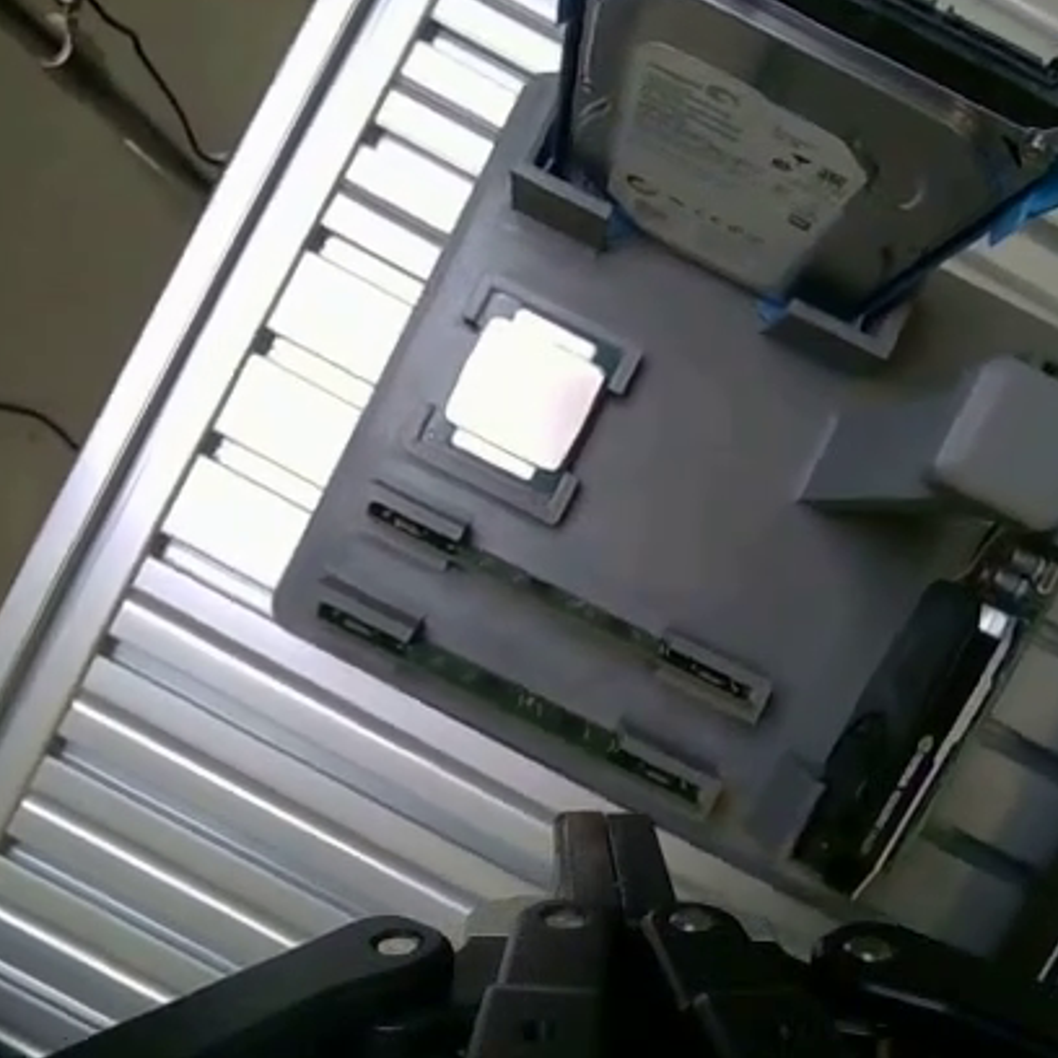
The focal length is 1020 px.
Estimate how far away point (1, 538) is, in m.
1.229
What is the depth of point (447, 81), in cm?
34.8
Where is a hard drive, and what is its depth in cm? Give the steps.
Position in the image: (810, 128)
Endpoints: (584, 5), (988, 217)
Size in the image = √((988 - 584)² + (217 - 5)²) = 456 px
Actual size ≈ 9.9 cm
Distance from the camera = focal length · actual size / size in the image = 1020 · 9.9 / 456 = 22.1 cm
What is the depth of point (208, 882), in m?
0.360
